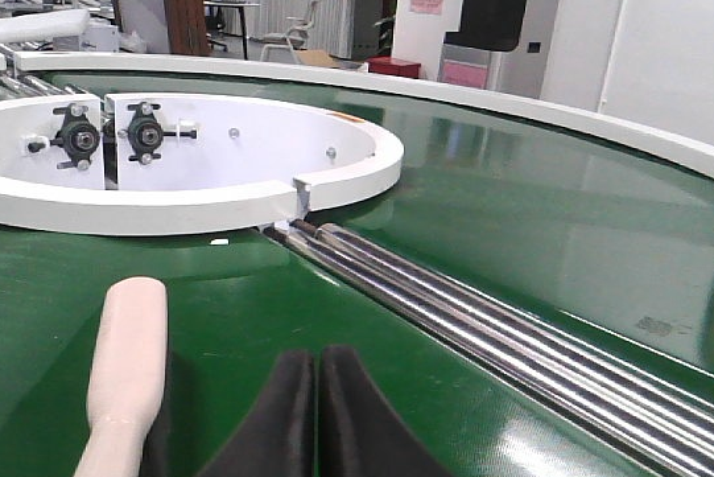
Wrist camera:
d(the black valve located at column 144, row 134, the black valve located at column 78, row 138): 11.4 cm
